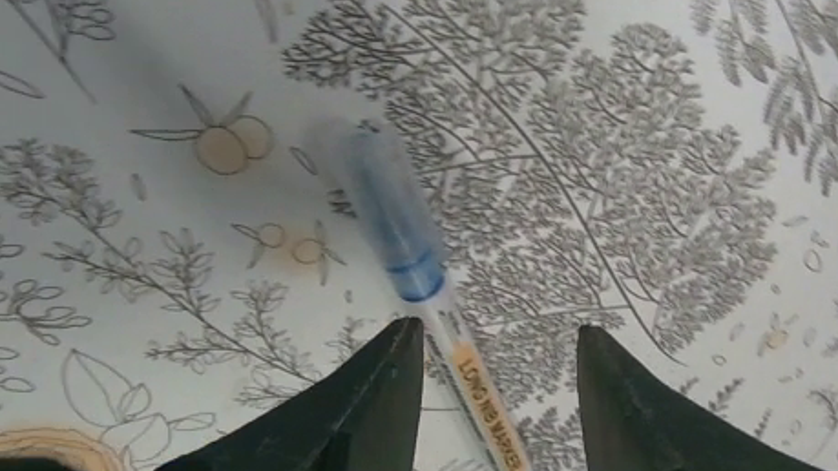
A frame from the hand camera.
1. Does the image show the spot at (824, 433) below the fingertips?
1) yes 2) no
1
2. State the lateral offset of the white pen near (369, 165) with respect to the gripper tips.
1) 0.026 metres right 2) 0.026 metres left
2
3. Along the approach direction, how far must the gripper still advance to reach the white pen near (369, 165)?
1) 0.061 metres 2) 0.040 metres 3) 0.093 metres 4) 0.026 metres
4
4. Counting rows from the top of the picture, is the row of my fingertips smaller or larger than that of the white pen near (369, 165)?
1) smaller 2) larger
2
